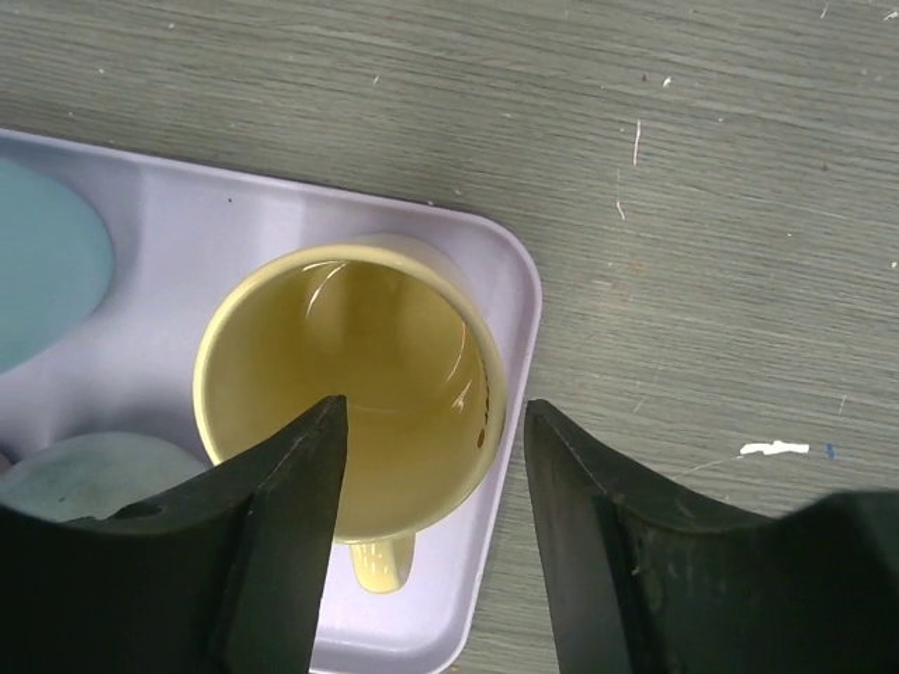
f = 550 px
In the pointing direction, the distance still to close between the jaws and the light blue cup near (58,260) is 2 inches.
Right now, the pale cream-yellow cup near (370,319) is 3 inches from the gripper tips.
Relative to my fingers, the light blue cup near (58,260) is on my left.
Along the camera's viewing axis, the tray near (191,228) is 9 inches out.
